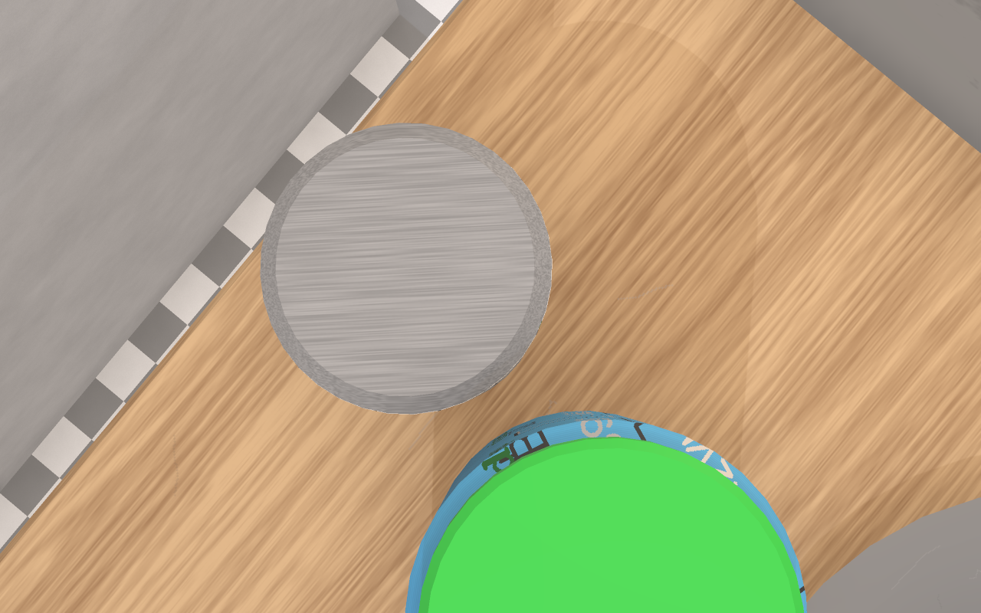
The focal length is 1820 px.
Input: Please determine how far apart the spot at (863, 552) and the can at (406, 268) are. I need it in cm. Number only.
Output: 17.8
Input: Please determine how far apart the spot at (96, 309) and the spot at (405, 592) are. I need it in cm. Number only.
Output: 67.3
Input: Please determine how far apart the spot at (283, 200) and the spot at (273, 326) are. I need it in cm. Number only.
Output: 2.8
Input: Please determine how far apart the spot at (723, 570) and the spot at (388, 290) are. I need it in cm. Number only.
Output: 9.7
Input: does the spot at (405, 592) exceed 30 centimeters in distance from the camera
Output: yes
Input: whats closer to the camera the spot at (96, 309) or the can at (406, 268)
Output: can at (406, 268)
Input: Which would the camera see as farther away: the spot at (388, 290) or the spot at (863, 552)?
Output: spot at (863, 552)
